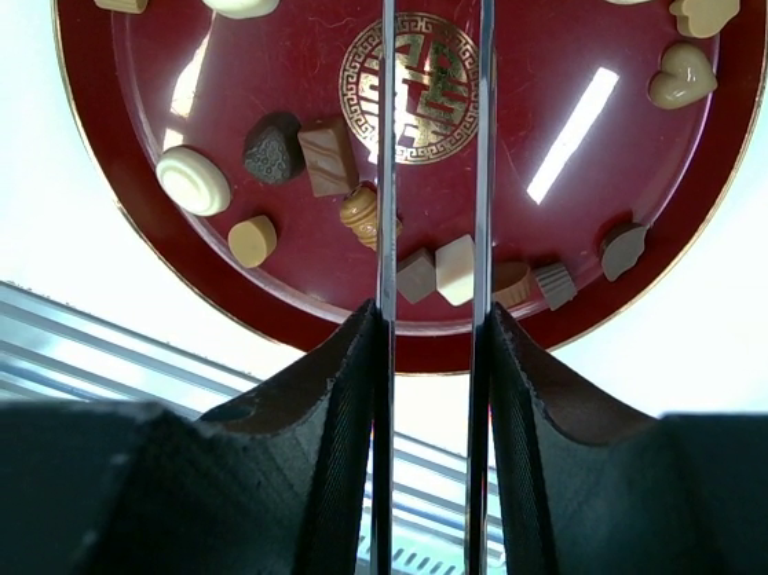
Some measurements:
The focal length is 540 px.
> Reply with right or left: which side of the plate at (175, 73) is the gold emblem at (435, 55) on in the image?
right
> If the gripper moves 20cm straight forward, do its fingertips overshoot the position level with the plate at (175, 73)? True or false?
true
